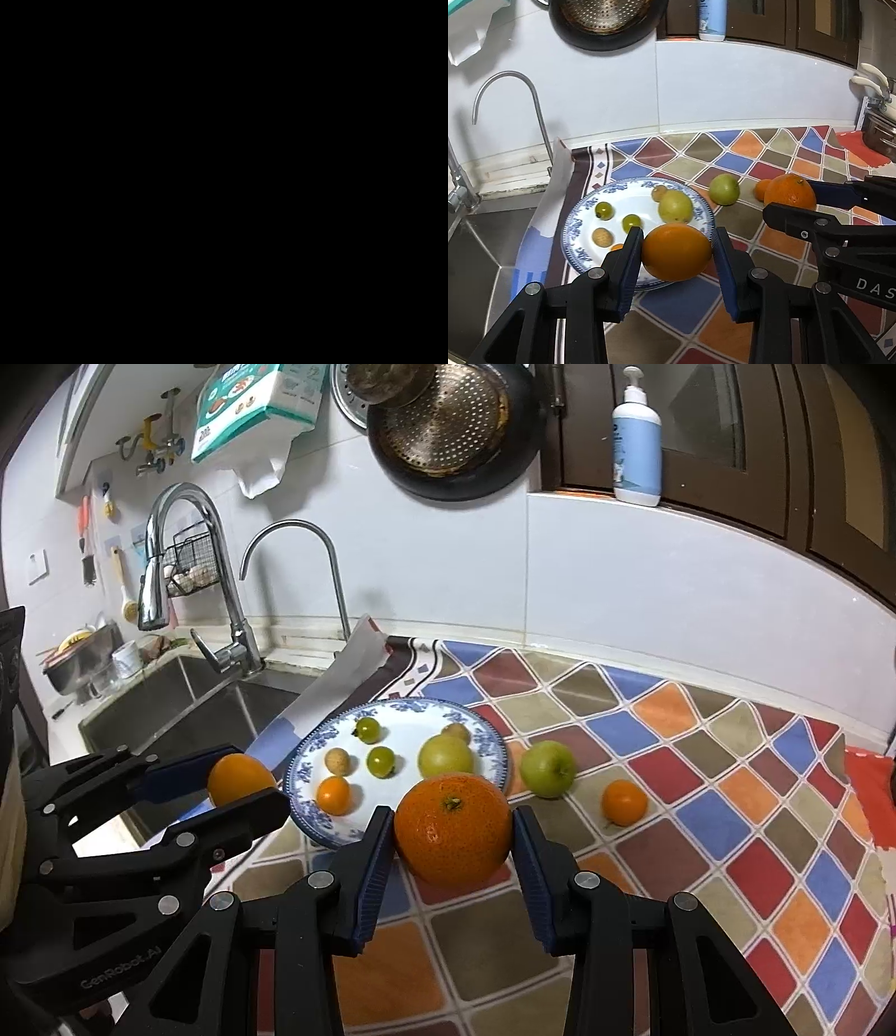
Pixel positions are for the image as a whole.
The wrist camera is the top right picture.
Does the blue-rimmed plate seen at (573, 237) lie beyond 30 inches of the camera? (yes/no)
no
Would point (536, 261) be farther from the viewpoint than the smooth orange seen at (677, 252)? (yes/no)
yes
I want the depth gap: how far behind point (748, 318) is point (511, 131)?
13.2 inches
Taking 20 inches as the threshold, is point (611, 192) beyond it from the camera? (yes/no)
no
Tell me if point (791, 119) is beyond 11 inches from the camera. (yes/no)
yes
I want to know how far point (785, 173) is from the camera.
16.5 inches
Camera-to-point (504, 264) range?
10.4 inches
